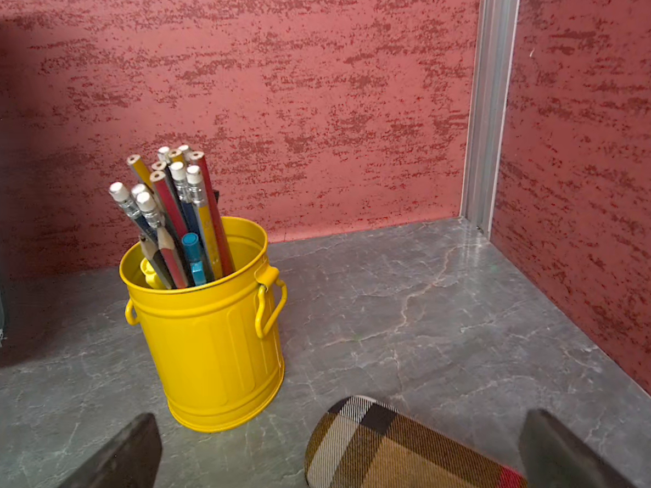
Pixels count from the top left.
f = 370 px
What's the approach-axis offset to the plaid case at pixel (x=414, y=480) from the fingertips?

It's 54 mm.

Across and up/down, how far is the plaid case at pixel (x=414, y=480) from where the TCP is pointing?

40 mm to the right and 106 mm down, roughly.

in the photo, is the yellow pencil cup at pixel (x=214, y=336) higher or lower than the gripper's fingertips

In the photo, the yellow pencil cup at pixel (x=214, y=336) appears higher than the gripper's fingertips.

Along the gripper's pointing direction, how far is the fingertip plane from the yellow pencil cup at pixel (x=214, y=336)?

113 mm forward.

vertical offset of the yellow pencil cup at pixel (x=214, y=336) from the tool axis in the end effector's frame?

In the tool frame, the vertical correction needed to align with the yellow pencil cup at pixel (x=214, y=336) is 71 mm down.

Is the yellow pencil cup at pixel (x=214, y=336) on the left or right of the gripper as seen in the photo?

That's left.

